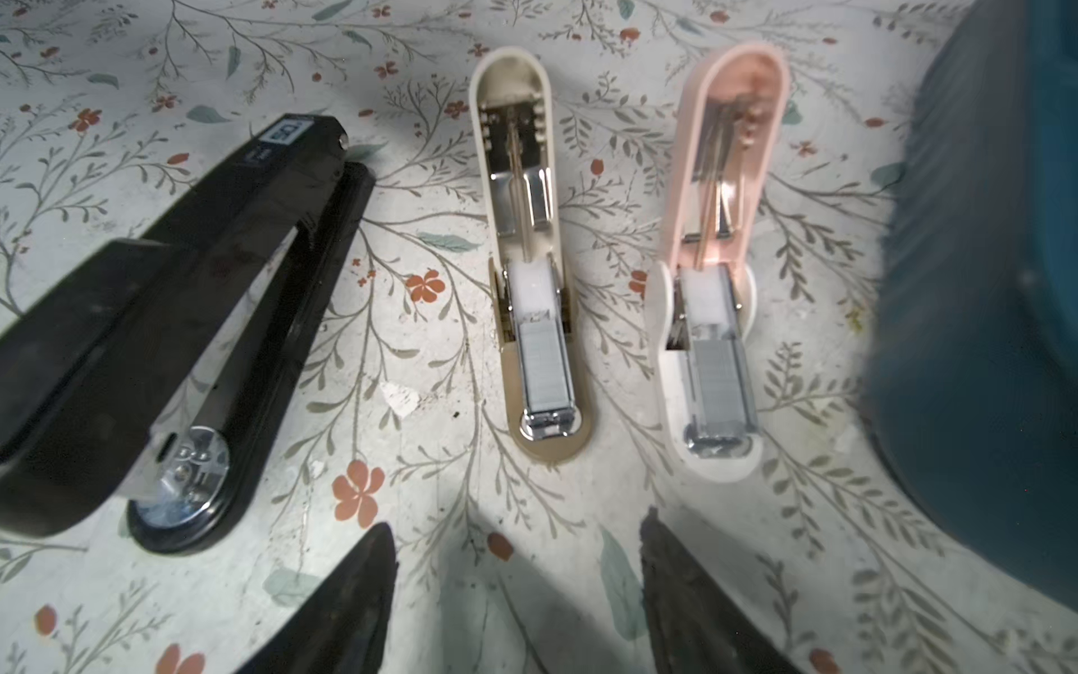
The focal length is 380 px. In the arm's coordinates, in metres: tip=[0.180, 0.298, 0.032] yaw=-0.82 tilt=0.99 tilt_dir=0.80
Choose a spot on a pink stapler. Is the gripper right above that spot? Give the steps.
Pink stapler: pixel (723, 233)
Going straight down, the gripper lands at: (519, 546)
Error right in the picture ≈ 0.067 m
Error up in the picture ≈ 0.079 m
Picture right, in the arm's axes = (cos(yaw), sin(yaw)) = (cos(-0.82), sin(-0.82)) = (0.682, -0.731)
Picture up, in the arm's axes = (-sin(yaw), cos(yaw)) = (0.731, 0.682)
Move = error right * picture right + error up * picture up = 0.067 * (0.682, -0.731) + 0.079 * (0.731, 0.682) = (0.103, 0.005) m
New position = tip + move = (0.180, 0.298) + (0.103, 0.005) = (0.283, 0.303) m
Distance to move = sqrt(0.103^2 + 0.005^2) = 0.103 m
Lined up (within 0.02 m)? 0.103 >= 0.02, so no
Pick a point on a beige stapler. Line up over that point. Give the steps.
Beige stapler: pixel (525, 245)
Going straight down, the gripper lands at: (519, 546)
Error right in the picture ≈ 0.005 m
Error up in the picture ≈ 0.082 m
Picture right, in the arm's axes = (cos(yaw), sin(yaw)) = (cos(-0.82), sin(-0.82)) = (0.682, -0.731)
Picture up, in the arm's axes = (-sin(yaw), cos(yaw)) = (0.731, 0.682)
Move = error right * picture right + error up * picture up = 0.005 * (0.682, -0.731) + 0.082 * (0.731, 0.682) = (0.063, 0.052) m
New position = tip + move = (0.180, 0.298) + (0.063, 0.052) = (0.243, 0.350) m
Distance to move = sqrt(0.063^2 + 0.052^2) = 0.082 m
Lined up before the move (within 0.02 m)? 0.082 >= 0.02, so no
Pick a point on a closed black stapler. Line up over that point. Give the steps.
Closed black stapler: pixel (174, 326)
Going straight down, the gripper lands at: (519, 546)
Error right in the picture ≈ -0.090 m
Error up in the picture ≈ 0.049 m
Picture right, in the arm's axes = (cos(yaw), sin(yaw)) = (cos(-0.82), sin(-0.82)) = (0.682, -0.731)
Picture up, in the arm's axes = (-sin(yaw), cos(yaw)) = (0.731, 0.682)
Move = error right * picture right + error up * picture up = -0.090 * (0.682, -0.731) + 0.049 * (0.731, 0.682) = (-0.026, 0.099) m
New position = tip + move = (0.180, 0.298) + (-0.026, 0.099) = (0.154, 0.397) m
Distance to move = sqrt((-0.026)^2 + 0.099^2) = 0.102 m
Lined up before the move (within 0.02 m)? 0.102 >= 0.02, so no
